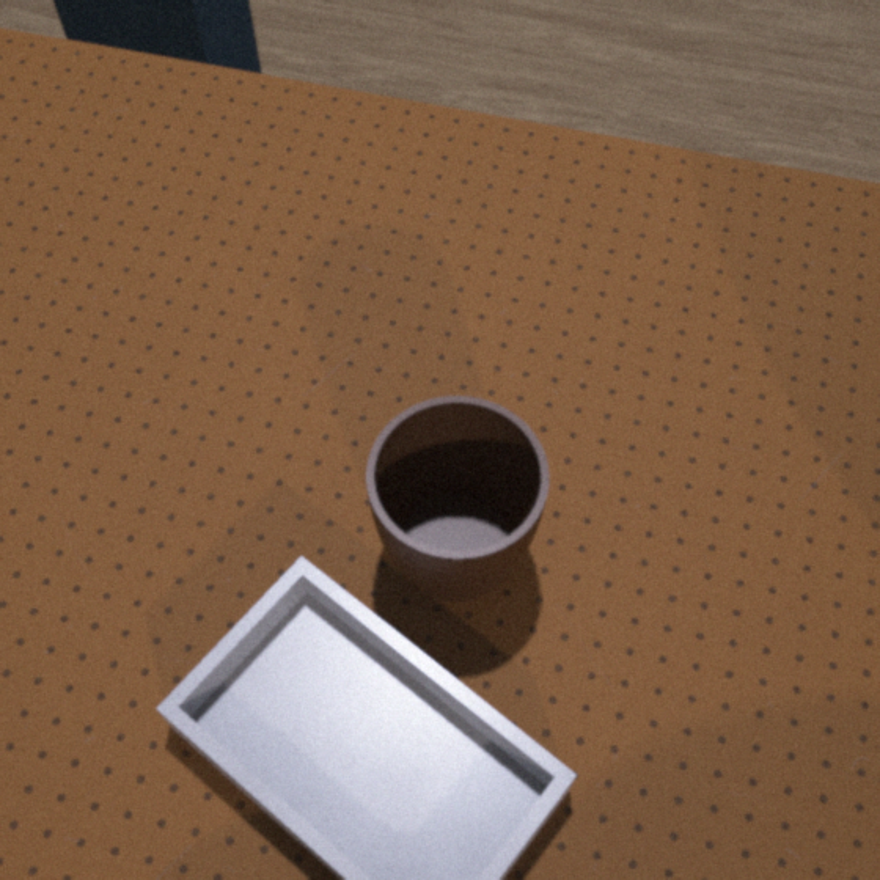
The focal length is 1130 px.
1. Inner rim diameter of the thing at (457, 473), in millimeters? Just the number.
46
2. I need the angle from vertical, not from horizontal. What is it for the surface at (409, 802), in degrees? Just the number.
90
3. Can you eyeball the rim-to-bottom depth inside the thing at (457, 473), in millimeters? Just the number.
47
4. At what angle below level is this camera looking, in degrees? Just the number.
61
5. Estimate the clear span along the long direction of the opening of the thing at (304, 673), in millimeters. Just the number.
93
